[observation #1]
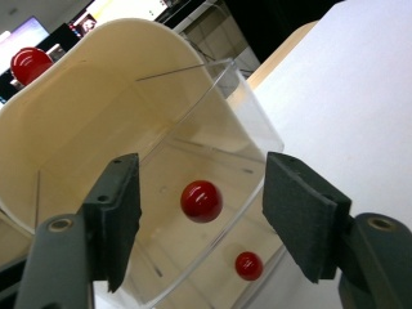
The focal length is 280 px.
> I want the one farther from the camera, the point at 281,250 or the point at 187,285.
the point at 281,250
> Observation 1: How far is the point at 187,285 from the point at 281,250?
9.4 cm
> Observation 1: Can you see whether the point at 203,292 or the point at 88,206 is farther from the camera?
the point at 203,292
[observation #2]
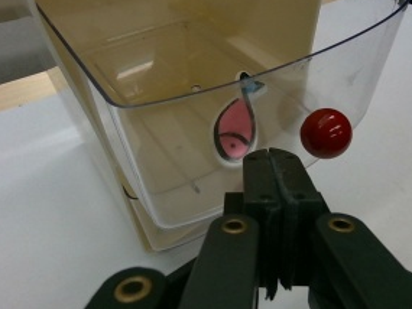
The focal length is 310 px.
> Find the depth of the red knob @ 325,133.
9.7 cm
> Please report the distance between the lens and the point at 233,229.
7.2 cm
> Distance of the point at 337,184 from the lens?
25.4 cm
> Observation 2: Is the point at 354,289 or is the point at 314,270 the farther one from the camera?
the point at 314,270
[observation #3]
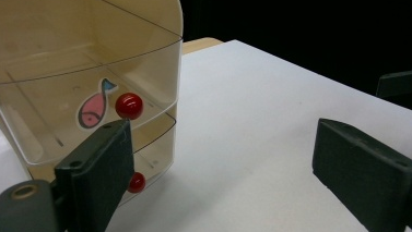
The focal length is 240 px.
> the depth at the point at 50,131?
13.6 cm
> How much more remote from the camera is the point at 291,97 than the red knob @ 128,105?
30.8 cm
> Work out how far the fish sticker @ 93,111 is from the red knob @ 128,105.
2.3 cm
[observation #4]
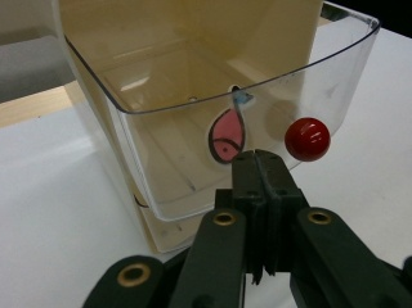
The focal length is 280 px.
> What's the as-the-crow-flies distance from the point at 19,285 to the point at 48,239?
3.6 cm
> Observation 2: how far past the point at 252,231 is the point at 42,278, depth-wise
15.1 cm
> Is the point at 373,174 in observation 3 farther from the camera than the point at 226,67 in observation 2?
no
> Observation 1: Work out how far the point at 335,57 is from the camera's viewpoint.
42.1 cm
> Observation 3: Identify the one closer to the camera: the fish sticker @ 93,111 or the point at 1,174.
the fish sticker @ 93,111
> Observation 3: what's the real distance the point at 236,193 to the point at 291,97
25.7 cm
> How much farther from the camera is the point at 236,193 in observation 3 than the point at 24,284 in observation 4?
5.8 cm
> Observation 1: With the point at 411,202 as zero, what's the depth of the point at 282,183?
-11.9 cm
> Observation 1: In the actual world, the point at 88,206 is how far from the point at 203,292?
13.5 cm
